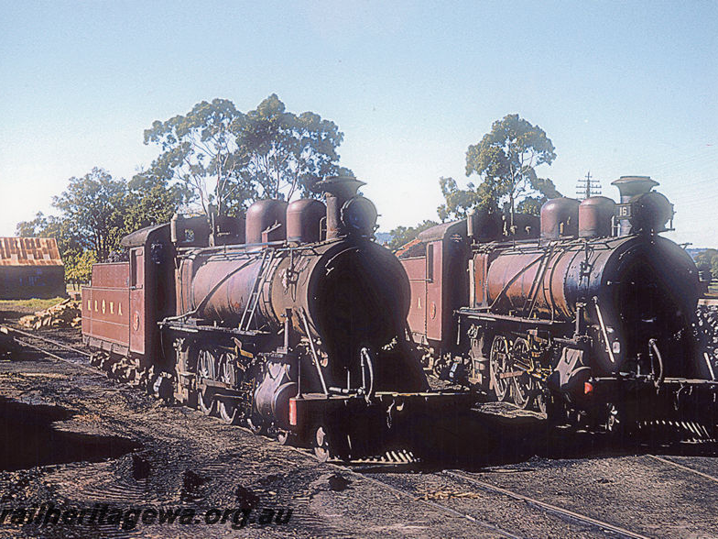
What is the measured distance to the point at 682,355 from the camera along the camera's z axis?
11.1 m

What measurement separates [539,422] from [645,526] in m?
5.13

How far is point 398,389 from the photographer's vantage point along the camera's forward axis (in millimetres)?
10018

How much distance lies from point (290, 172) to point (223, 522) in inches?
1127

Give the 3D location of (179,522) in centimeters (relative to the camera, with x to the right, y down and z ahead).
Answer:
(-166, 233, 664)

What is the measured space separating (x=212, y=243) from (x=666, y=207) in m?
7.90

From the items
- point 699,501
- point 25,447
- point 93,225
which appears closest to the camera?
point 699,501

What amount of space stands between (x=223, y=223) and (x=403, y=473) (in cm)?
728

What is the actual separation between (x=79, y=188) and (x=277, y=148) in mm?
32391

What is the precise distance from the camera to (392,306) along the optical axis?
33.6ft

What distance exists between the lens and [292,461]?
29.3 ft

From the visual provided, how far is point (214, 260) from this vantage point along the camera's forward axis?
12381 millimetres

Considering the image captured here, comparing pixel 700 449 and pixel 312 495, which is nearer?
pixel 312 495

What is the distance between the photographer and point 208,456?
29.9 ft

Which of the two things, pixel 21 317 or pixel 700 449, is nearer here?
pixel 700 449

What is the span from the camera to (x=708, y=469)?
8.75m

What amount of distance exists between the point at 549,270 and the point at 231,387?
5.37m

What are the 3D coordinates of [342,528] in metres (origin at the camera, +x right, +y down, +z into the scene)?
(-0.14, 2.31, 6.43)

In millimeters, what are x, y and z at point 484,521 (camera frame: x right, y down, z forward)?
(1164, 2323, 6669)

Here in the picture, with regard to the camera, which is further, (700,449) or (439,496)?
(700,449)

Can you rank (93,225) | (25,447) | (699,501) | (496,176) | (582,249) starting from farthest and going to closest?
1. (93,225)
2. (496,176)
3. (582,249)
4. (25,447)
5. (699,501)

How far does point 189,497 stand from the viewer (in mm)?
7384

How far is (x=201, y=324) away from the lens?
471 inches
